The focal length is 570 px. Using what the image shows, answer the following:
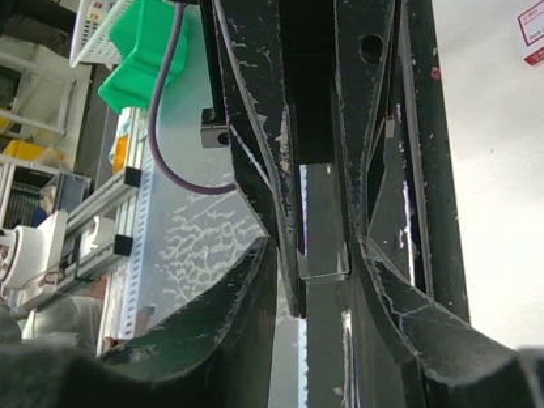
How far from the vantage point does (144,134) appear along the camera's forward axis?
35.64 inches

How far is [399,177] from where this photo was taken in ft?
1.41

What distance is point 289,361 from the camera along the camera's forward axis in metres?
0.48

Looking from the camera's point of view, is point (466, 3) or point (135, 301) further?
point (135, 301)

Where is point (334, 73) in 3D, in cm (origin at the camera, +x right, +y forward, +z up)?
(2.1, 18.4, 4.3)

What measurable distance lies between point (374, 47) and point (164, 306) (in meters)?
0.57

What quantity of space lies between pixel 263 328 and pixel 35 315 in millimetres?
1199

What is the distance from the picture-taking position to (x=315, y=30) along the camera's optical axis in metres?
0.19

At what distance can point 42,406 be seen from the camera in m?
0.03

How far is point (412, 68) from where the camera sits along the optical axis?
452 millimetres

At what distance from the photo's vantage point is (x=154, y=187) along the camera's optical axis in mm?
814

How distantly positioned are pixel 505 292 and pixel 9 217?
3657 mm

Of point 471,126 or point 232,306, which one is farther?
point 471,126

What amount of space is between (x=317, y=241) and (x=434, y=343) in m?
0.39

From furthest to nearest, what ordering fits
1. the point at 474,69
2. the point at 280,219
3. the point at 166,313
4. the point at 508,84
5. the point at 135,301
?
the point at 135,301, the point at 166,313, the point at 474,69, the point at 508,84, the point at 280,219

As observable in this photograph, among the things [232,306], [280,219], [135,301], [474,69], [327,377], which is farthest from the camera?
[135,301]

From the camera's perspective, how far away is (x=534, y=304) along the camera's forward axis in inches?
12.55

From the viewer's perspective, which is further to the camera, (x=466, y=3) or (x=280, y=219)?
(x=466, y=3)

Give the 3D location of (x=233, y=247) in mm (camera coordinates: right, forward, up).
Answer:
(-38, 597, -45)

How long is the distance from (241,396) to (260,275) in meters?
0.04

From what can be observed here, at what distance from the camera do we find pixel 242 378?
80mm

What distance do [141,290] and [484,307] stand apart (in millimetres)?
511

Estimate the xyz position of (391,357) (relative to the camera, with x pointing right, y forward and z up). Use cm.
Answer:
(1.5, 7.1, -1.9)
